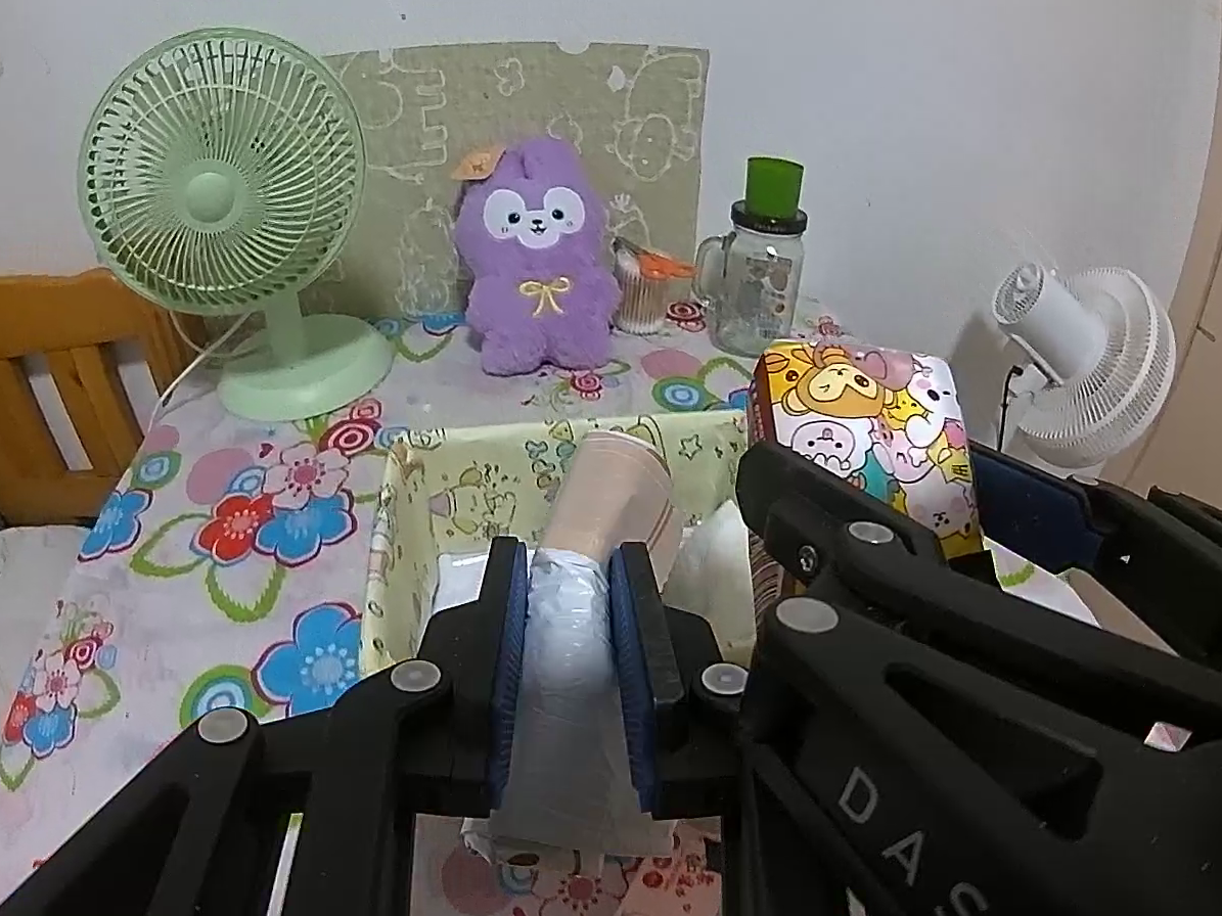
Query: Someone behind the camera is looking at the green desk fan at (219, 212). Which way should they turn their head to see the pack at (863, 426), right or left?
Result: right
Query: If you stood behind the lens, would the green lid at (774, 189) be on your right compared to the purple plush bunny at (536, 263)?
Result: yes
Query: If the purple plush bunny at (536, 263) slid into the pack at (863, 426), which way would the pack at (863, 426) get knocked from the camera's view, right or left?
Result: right
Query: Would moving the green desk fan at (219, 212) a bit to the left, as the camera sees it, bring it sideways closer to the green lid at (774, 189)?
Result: no
